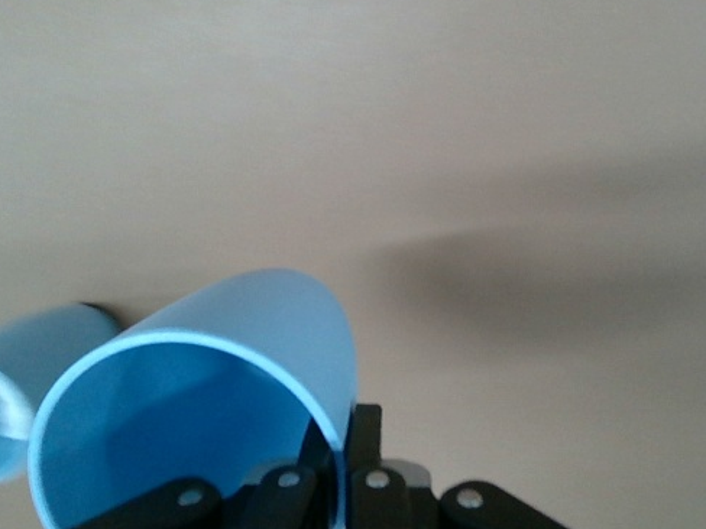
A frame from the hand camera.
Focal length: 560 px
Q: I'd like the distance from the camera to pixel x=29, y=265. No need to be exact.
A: 41 cm
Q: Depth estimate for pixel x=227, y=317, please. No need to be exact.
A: 15 cm
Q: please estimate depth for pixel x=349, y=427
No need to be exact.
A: 15 cm
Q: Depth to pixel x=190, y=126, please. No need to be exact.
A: 36 cm
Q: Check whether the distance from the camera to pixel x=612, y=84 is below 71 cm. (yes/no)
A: yes
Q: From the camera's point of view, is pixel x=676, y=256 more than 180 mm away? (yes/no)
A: yes
